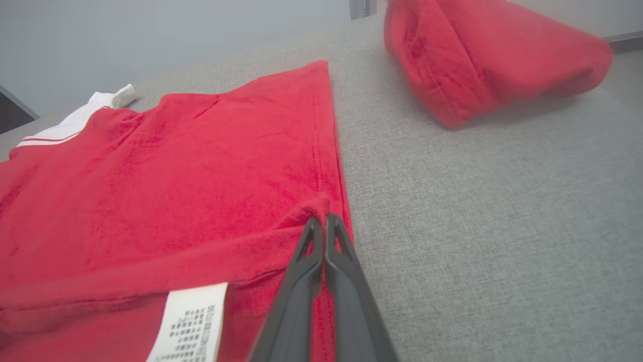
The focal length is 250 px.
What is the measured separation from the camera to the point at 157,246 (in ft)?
0.538

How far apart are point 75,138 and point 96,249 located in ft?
0.551

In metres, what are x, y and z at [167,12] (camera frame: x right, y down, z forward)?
(-0.348, -0.429, 0.545)

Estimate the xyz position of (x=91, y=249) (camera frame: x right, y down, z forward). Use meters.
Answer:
(-0.163, 0.034, 0.172)

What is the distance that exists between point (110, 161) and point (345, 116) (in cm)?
21.0

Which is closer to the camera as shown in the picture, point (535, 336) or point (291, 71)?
point (535, 336)

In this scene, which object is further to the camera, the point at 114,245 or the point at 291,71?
the point at 291,71

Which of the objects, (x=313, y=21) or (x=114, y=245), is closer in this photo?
(x=114, y=245)

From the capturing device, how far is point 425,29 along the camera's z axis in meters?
0.156

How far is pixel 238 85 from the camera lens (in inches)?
10.72

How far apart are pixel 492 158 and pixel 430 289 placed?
0.098m

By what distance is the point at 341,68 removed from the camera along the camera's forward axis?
0.828 feet

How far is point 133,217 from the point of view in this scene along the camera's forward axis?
18.1cm

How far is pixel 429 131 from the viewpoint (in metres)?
0.180

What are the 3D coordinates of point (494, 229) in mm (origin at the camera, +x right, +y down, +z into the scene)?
(97, 15, 137)

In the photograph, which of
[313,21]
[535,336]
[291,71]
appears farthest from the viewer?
[313,21]

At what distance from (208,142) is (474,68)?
205 mm

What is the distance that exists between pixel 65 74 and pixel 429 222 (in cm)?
94.5

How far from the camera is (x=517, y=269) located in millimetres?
126

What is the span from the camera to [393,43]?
18.3 centimetres

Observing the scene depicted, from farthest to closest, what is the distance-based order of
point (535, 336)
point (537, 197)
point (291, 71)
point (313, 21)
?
point (313, 21) > point (291, 71) > point (537, 197) > point (535, 336)

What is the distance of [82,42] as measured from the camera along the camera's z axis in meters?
0.569

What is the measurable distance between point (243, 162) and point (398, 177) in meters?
0.116
